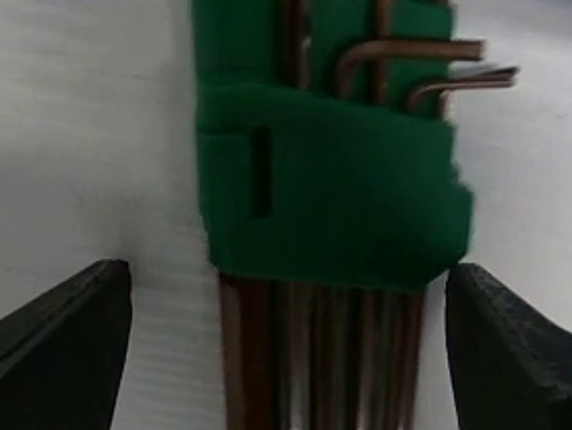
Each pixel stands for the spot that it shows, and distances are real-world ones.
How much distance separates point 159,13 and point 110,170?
0.097ft

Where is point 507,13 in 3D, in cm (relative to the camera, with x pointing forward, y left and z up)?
(13.4, -3.8, 3.4)

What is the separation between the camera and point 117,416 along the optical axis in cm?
16.7

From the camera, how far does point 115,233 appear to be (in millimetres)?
148

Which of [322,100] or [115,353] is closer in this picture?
[322,100]

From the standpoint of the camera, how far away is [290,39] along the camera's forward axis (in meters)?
0.118

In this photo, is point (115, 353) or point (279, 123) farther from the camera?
point (115, 353)

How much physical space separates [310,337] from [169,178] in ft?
0.127

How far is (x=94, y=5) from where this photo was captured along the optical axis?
129mm

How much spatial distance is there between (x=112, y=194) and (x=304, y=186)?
38 millimetres

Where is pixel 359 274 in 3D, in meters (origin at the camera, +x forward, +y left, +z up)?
(0.137, -0.013, -0.010)

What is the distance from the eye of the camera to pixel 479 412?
116 millimetres

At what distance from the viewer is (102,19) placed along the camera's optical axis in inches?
5.13

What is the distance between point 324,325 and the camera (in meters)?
0.146

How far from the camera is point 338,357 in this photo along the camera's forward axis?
15.0cm

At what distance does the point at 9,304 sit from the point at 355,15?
0.085 m

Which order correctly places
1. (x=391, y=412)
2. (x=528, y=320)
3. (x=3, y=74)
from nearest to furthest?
(x=528, y=320) → (x=3, y=74) → (x=391, y=412)

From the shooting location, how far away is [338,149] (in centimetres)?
12.5

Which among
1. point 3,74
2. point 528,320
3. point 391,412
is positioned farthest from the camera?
point 391,412

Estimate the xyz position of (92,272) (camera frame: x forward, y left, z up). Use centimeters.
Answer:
(13.9, 3.3, -1.0)

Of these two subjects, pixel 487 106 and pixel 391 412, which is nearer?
pixel 487 106

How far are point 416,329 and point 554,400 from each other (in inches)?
2.75

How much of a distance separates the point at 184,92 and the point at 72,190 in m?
0.027
